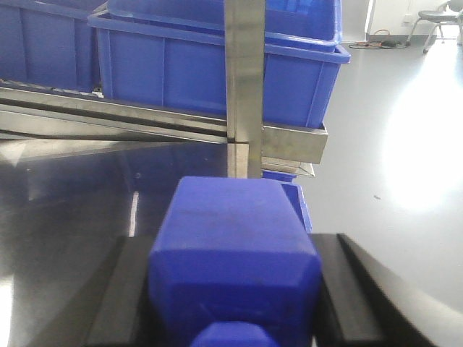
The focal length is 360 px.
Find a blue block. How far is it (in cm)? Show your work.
Position in the image: (234, 256)
Edge pixels: (150, 262), (320, 262)
Size in pixels = 320 − 150 = 170 px
Physical size ≈ 3.9 cm
Distance = focal length × physical size ÷ size in pixels = 360 × 3.9 ÷ 170 = 8.3 cm
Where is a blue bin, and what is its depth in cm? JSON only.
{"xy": [47, 39], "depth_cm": 71.1}
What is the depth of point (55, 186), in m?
0.54
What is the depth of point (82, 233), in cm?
44.5
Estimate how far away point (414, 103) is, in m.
2.79
